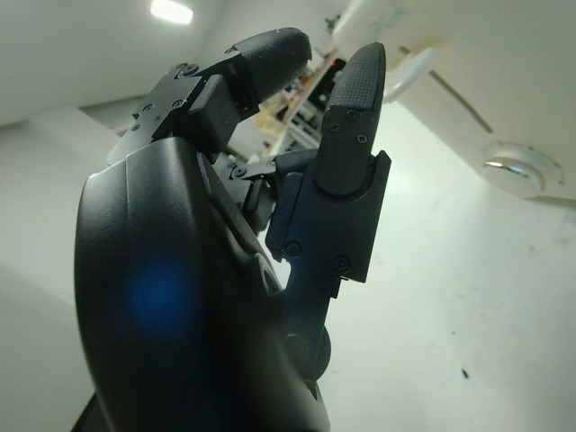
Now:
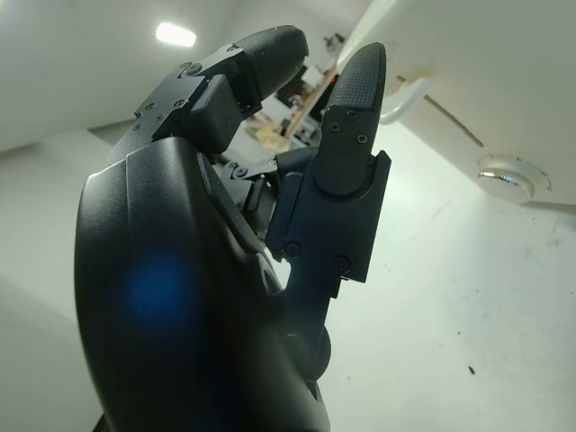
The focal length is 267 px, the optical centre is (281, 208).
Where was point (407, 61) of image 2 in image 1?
[412, 29]
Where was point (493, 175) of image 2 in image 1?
[500, 165]
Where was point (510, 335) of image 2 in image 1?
[508, 338]
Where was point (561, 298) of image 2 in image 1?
[565, 301]
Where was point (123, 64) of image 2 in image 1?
[117, 40]
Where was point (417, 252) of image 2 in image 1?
[412, 245]
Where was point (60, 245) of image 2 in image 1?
[54, 226]
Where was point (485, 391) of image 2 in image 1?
[478, 397]
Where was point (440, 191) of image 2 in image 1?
[440, 181]
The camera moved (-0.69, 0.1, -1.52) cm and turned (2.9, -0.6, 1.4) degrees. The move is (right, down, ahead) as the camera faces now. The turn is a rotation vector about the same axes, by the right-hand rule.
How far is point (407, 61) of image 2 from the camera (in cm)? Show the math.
Same point in image 1: (412, 29)
Lens distortion: small
Without the rotation = (412, 29) rotated by (-2.9, 0.6, -1.4) degrees = (407, 44)
Parallax in y = 44 - 61 = -17 px
Pixels from centre = 44 - 208 = -164 px
Depth = (focal length · move down - pixels from centre · move ahead) / parallax = (267 · 0.1 - (-164) · (-1.52)) / (-17) = (26.7 - 249.28) / (-17) = -222.58 / (-17) = 13.1 cm
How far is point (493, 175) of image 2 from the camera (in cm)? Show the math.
Same point in image 1: (500, 165)
Lens distortion: small
Without the rotation = (500, 165) rotated by (-2.9, 0.6, -1.4) degrees = (502, 173)
Parallax in x = 502 - 493 = 9 px, too small to triangulate
Estimated depth ≈ 15.4 cm
